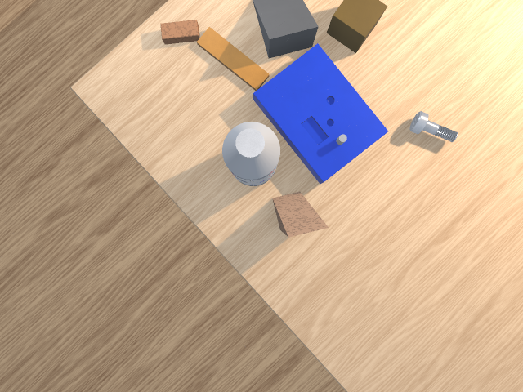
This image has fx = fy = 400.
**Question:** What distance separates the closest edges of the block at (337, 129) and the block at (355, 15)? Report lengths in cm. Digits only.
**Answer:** 3.4

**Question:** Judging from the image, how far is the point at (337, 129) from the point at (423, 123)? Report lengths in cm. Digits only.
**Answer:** 11.8

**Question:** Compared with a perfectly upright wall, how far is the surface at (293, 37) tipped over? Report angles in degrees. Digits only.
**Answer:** 1

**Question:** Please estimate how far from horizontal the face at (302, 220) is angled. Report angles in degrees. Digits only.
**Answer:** 75

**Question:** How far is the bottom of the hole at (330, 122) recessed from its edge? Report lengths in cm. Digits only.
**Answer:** 0.6

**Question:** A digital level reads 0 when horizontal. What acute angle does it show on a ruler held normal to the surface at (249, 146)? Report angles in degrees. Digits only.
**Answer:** 90

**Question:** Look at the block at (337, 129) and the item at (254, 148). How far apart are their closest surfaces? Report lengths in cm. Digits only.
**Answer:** 2.3

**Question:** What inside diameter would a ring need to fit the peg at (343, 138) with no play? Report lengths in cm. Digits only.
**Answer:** 1.0

